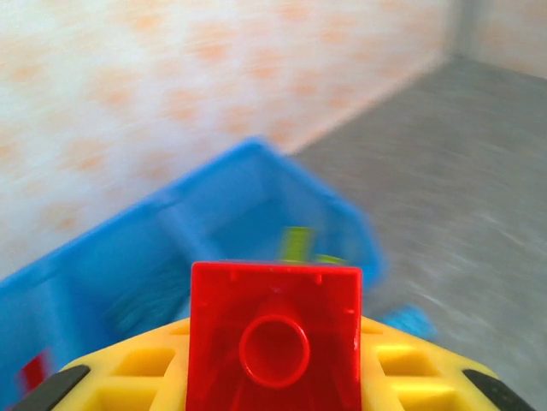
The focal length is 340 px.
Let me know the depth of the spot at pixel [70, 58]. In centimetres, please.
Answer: 37.3 cm.
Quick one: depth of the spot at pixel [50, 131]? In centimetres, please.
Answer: 39.9 cm.
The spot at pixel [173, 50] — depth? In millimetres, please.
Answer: 429 mm.
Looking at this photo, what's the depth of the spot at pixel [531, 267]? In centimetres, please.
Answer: 38.4 cm.
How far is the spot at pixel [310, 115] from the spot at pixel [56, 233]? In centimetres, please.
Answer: 45.1 cm.
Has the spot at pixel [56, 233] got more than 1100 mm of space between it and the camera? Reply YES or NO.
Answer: NO.
